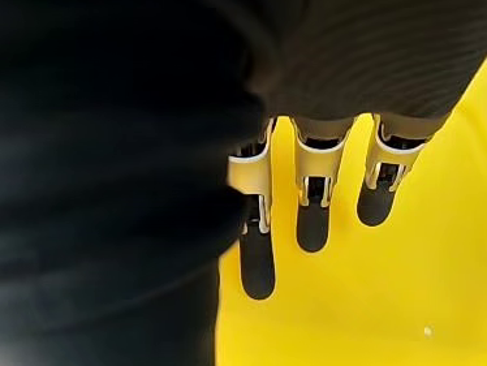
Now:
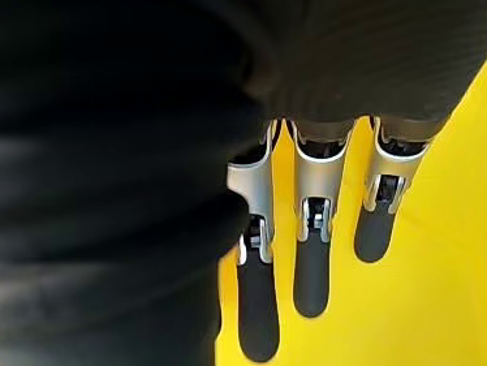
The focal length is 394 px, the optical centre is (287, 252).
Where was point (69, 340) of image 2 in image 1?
on the gripper
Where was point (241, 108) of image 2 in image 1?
on the gripper
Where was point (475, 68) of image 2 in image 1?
on the gripper
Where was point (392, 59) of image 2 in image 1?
on the gripper
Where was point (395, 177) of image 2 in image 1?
moved
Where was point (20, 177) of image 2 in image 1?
on the gripper
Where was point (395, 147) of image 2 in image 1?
on the gripper
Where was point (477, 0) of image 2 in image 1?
on the gripper
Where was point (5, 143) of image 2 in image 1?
on the gripper
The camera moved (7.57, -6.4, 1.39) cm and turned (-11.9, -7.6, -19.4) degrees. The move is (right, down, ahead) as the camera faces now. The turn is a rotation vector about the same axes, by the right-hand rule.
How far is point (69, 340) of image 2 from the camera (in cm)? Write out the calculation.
Same point in image 1: it moves with the camera, so can't triangulate
Estimated depth ≈ 5.3 cm
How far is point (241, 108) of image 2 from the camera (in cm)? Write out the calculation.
Same point in image 1: it moves with the camera, so can't triangulate
Estimated depth ≈ 5.6 cm
